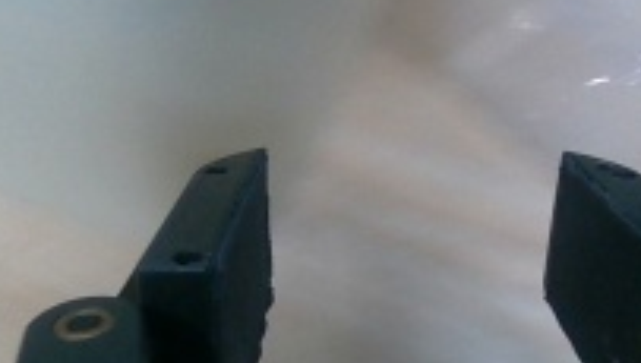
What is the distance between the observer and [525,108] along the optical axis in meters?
0.199

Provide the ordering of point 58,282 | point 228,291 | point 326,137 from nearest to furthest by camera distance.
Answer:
point 228,291 → point 58,282 → point 326,137

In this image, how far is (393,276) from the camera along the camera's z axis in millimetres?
169

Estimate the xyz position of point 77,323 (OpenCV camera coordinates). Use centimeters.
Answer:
(-2.5, 1.5, 7.1)

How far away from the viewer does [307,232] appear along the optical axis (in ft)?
0.569

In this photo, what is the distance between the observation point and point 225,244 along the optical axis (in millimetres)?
79

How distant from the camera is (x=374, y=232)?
0.574ft

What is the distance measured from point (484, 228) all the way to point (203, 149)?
0.077 metres

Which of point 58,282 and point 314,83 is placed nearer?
point 58,282

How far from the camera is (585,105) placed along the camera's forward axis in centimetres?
20.2

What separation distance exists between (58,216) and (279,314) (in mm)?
60

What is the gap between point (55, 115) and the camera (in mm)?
185

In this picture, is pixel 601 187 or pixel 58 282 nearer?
pixel 601 187

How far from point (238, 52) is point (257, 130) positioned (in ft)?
0.093

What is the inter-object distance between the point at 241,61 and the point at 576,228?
127mm

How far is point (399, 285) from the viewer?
16.8 centimetres

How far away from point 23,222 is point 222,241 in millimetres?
109

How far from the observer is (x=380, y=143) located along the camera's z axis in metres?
0.189

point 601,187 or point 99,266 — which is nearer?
point 601,187

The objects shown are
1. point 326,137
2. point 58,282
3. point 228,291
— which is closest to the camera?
point 228,291

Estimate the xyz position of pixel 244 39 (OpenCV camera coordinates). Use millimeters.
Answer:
(-22, -42, 204)

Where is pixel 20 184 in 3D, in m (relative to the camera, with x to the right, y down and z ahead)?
(-0.075, 0.001, 0.173)

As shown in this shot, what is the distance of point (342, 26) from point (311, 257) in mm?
77
